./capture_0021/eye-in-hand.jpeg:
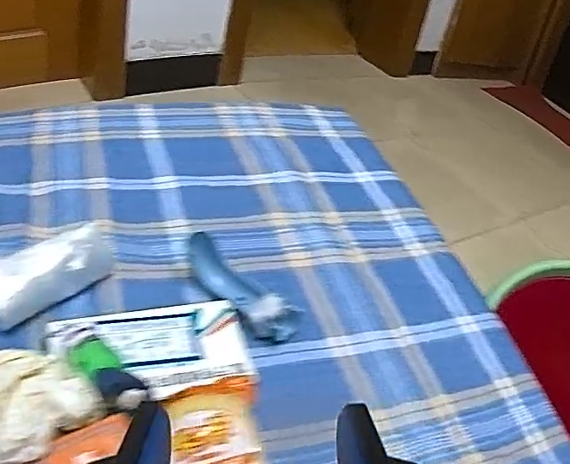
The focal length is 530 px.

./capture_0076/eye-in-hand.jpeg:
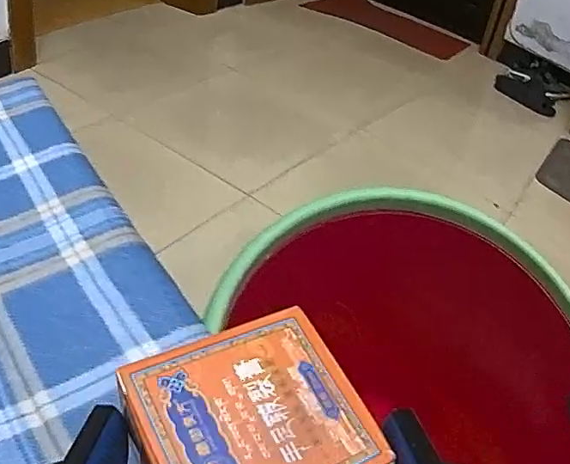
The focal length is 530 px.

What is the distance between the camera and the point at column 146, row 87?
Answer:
155.7 centimetres
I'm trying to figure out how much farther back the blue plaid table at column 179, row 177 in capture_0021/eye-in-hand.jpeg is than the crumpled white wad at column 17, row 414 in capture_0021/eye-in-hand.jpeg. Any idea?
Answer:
21.2 centimetres
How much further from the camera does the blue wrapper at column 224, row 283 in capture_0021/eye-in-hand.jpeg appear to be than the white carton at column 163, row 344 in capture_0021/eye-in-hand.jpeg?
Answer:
5.1 centimetres
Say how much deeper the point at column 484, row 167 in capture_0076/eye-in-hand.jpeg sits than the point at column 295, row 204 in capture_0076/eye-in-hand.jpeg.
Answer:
29.2 centimetres
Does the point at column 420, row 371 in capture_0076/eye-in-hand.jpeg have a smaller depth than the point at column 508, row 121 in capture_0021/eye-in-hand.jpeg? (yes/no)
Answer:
yes
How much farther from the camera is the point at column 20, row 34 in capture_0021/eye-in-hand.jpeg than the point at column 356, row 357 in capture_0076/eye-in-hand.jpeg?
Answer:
108.0 centimetres
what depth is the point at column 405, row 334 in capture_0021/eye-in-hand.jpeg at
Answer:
28.9 centimetres
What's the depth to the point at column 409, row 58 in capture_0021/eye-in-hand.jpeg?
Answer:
229.0 centimetres
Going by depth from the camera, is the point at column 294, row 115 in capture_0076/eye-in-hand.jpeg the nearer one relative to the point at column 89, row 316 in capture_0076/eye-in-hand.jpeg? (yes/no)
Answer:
no
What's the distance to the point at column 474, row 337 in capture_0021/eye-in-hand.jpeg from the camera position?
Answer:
29.7 centimetres
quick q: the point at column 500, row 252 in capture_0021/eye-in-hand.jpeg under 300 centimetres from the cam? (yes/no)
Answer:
yes
